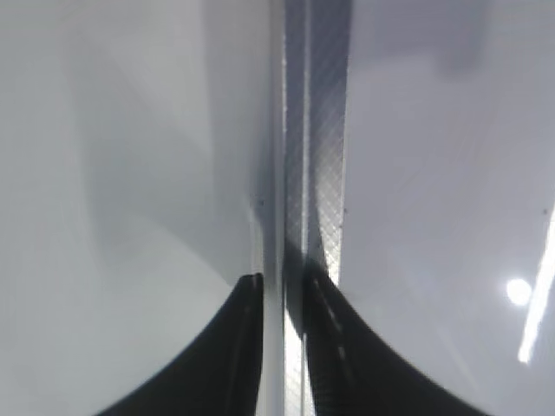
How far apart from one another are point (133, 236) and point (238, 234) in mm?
26

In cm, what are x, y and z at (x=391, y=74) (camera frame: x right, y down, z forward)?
(2.7, -2.8, 10.0)

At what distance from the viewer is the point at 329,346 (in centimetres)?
8.4

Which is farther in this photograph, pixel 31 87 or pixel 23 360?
pixel 23 360

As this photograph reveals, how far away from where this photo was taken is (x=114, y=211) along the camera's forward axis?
106 millimetres

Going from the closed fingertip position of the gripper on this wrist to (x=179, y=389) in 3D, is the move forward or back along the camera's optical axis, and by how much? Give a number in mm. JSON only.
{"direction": "back", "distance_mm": 53}

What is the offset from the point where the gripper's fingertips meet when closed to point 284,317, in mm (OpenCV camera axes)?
(-1, 0, 1)

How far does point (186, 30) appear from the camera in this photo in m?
0.091

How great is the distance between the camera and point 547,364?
0.462 feet

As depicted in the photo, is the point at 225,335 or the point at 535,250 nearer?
the point at 225,335

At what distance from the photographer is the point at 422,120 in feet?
0.345

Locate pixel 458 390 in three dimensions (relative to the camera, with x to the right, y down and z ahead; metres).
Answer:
(0.060, 0.065, 0.143)

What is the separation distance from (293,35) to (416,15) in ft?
0.089

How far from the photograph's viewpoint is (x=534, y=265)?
125 millimetres

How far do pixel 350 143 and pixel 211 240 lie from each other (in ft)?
0.143

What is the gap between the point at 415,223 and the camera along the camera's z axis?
0.115 metres

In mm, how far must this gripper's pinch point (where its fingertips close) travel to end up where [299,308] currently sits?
5

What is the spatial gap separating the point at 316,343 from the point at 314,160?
0.043 meters

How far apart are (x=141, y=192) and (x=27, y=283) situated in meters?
0.039

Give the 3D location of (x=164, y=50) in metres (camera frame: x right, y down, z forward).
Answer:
(-0.024, -0.031, 0.092)

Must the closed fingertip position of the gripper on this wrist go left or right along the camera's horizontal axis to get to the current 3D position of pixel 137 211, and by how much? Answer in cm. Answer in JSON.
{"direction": "left", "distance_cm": 3.8}

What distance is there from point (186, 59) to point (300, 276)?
0.063 metres

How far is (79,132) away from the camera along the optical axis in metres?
0.097

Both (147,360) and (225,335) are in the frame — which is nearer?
(225,335)

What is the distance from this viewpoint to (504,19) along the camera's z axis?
0.317 feet
